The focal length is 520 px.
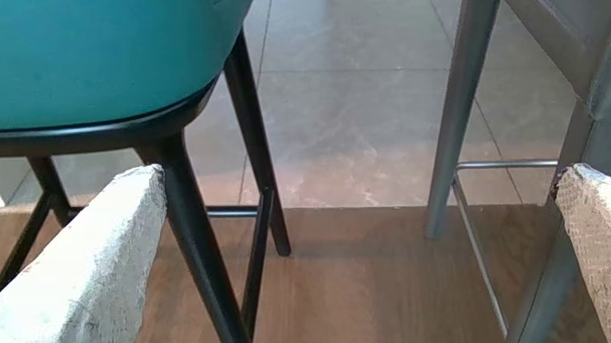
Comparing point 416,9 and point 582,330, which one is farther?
point 416,9

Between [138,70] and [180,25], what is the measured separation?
42mm

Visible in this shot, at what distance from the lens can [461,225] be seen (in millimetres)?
1053

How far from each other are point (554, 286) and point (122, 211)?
1.694 ft

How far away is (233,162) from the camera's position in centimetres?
123.4

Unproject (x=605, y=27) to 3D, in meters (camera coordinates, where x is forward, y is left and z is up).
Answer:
(0.377, -0.219, 0.105)

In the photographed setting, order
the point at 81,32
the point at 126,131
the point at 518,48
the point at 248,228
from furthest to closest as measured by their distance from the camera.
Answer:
the point at 518,48
the point at 248,228
the point at 126,131
the point at 81,32

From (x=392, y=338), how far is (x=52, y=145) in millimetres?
646

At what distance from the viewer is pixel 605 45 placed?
37.8 cm

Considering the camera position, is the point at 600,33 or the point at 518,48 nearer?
the point at 600,33

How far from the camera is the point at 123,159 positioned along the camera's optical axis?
4.144ft

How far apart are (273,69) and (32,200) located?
777mm

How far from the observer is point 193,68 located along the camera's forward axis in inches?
15.21

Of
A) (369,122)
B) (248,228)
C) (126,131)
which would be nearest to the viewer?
(126,131)

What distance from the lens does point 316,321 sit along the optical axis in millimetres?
888

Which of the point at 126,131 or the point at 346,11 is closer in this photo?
the point at 126,131

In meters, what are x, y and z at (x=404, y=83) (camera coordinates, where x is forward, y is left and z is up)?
(1.489, -0.282, 0.248)

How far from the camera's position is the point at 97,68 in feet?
1.13

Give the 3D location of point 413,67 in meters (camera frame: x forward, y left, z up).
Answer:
(1.561, -0.322, 0.310)

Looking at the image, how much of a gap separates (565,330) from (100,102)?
0.82 metres

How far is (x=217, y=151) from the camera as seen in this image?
127.0 cm

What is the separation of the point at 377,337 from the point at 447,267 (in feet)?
0.68

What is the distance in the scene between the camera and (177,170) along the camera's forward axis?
0.46 meters
